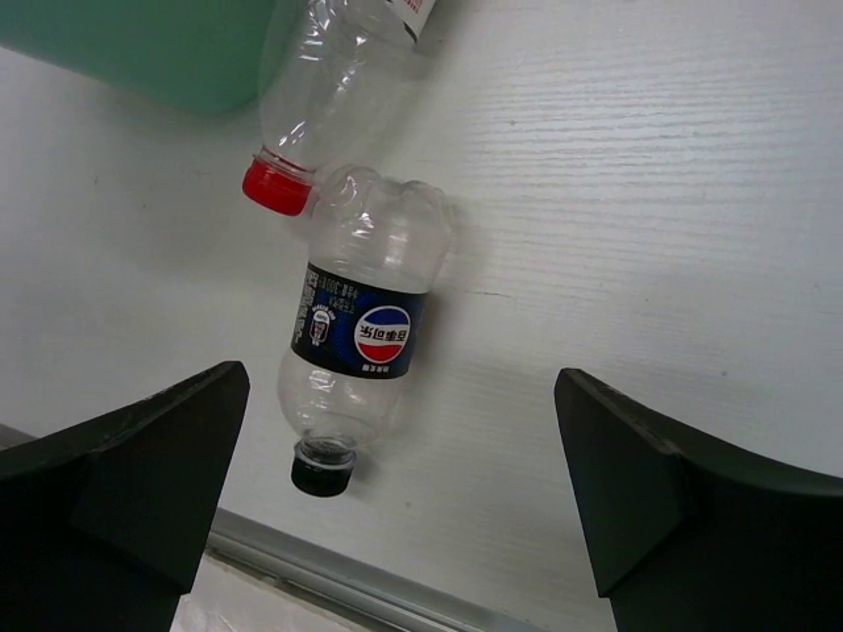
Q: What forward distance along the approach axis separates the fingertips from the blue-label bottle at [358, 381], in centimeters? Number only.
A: 4.1
